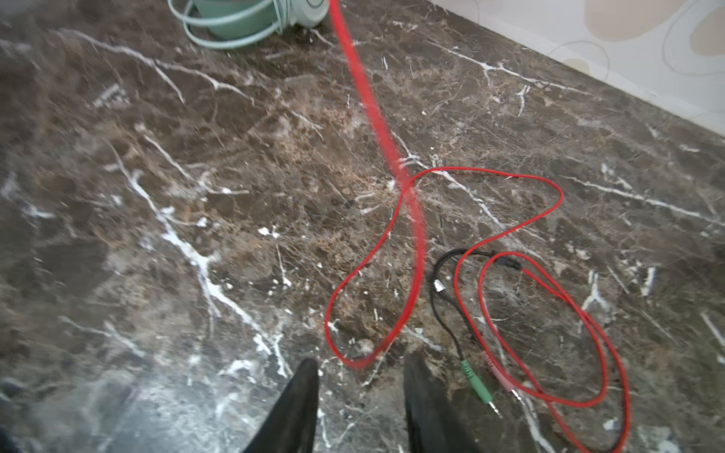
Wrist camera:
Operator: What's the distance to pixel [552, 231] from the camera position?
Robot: 28.8 cm
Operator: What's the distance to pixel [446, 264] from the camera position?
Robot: 26.3 cm
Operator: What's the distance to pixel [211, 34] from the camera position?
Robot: 37.6 cm
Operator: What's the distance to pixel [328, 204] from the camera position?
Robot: 28.0 cm
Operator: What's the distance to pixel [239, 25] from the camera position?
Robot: 33.1 cm
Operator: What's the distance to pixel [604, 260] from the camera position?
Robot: 27.9 cm
